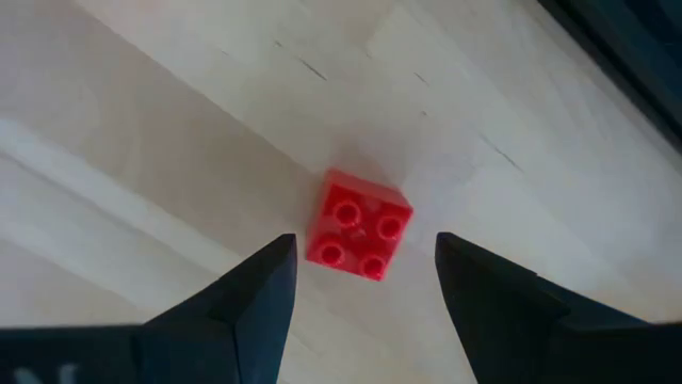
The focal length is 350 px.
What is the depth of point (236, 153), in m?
0.14
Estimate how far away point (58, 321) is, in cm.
15.6
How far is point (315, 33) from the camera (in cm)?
12.3
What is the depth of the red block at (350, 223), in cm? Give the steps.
Real size ~ 3.2 cm
Endpoints: (315, 212), (400, 240)
Size in pixels = sqrt((400 - 315)**2 + (240 - 212)**2) = 89 px
Depth = focal length * real size / size in pixels = 350 * 3.2 / 89 = 12.6 cm
